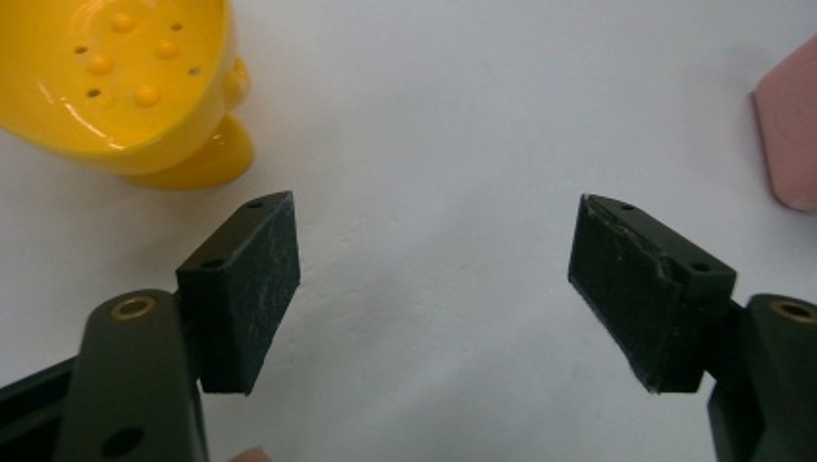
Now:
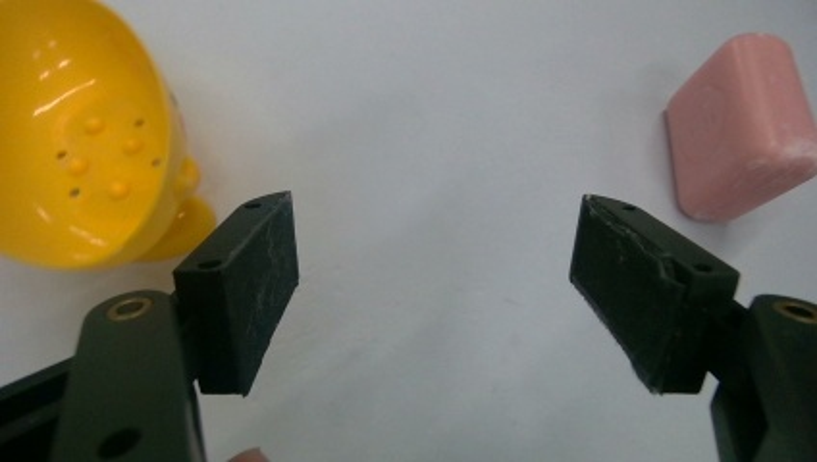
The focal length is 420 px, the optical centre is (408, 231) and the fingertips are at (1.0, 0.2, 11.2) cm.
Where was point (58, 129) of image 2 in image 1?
[80, 22]
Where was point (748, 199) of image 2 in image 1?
out of view
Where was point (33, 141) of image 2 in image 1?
[49, 29]
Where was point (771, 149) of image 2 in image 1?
out of view
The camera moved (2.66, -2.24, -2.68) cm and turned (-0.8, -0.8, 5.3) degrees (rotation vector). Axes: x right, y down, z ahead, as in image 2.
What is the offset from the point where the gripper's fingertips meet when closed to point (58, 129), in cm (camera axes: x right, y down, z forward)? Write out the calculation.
In image 1: (80, 22)
Lens distortion: small
Corrected for the turn = (80, 22) rotated by (0.8, 0.8, -5.3) degrees = (69, 48)
Disparity in y = 48 - 129 = -81 px
Pixels from centre = 48 - 231 = -183 px
Depth = (focal length * move down - pixels from centre * move ahead) / disparity = (420 * (-2.24) - (-183) * (-2.68)) / (-81) = (-940.8 - 490.44) / (-81) = -1431.24 / (-81) = 17.7 cm
Right of the camera: about -14.9 cm
Down from the camera: about -4.3 cm
From the fingertips = (right, down, depth) - fingertips = (-14.9, -4.3, 17.7) - (1.0, 0.2, 11.2) = (-15.9, -4.5, 6.5) cm
Between the fingers? no
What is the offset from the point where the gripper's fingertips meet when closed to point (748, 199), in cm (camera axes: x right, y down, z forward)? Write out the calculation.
In image 1: out of view, so can't triangulate
Depth by eye: about 18.5 cm
Right of the camera: about 15.2 cm
Down from the camera: about -1.4 cm
From the fingertips = (right, down, depth) - fingertips = (15.2, -1.4, 18.5) - (1.0, 0.2, 11.2) = (14.2, -1.6, 7.3) cm
Between the fingers? no
